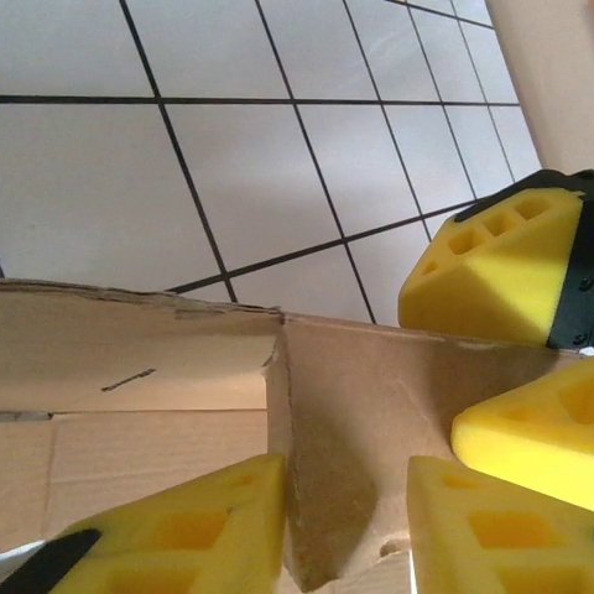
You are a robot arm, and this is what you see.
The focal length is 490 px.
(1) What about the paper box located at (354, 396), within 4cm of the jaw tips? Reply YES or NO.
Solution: YES
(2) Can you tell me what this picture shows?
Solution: It shows yellow gripper fingers with cut-out holes around the side of an open cardboard box, with a pale tiled surface with dark grout lines beyond it.
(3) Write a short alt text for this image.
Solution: Yellow gripper fingers at the wall of a cardboard box beside white tiles.
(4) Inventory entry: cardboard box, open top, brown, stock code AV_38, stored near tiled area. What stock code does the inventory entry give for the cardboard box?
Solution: The stock code given is AV_38.
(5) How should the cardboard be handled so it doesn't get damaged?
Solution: Grip it gently and avoid pulling on its worn edges, since cardboard can tear or crease.
